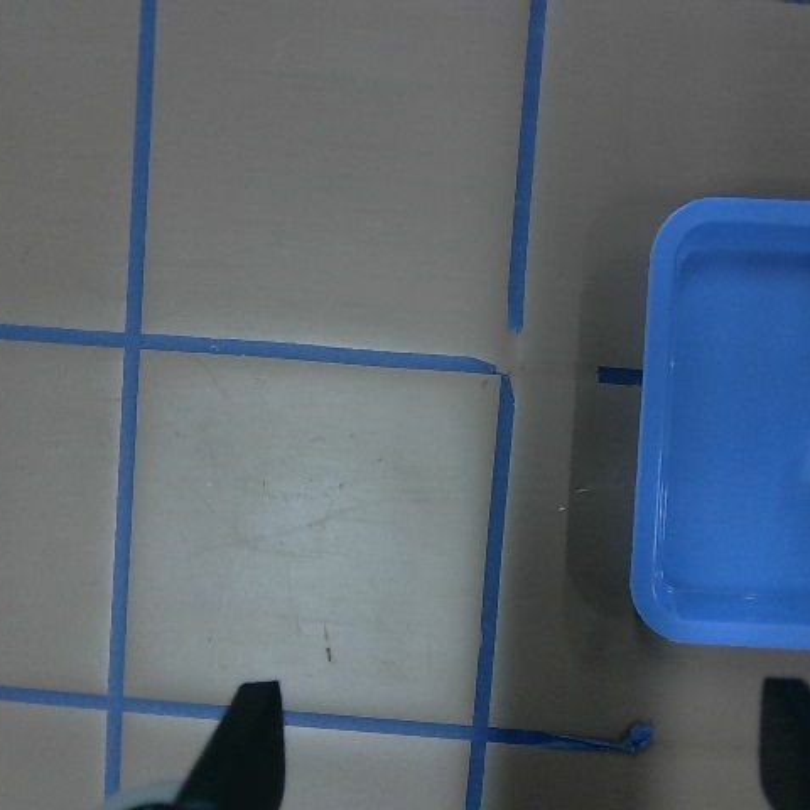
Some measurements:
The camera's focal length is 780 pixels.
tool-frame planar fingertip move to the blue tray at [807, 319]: right: 20.0 cm; up: 7.7 cm
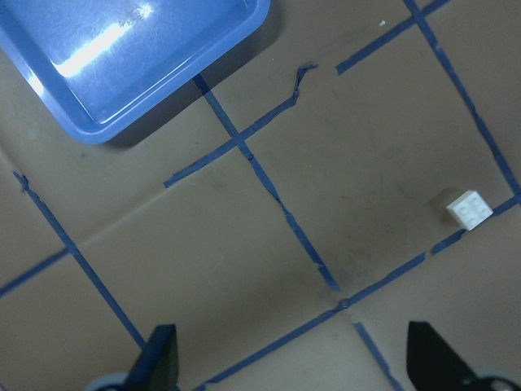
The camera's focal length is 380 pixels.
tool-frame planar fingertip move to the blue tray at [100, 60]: left: 19.6 cm; up: 18.5 cm
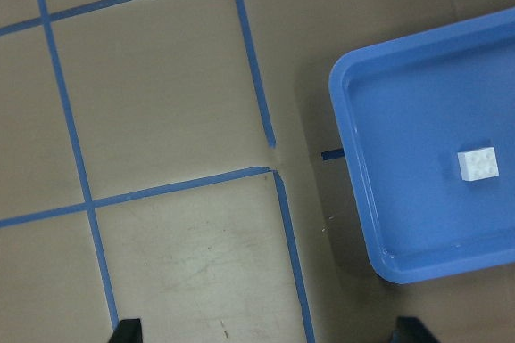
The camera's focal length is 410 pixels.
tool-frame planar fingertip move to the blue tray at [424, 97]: right: 20.2 cm; up: 11.2 cm
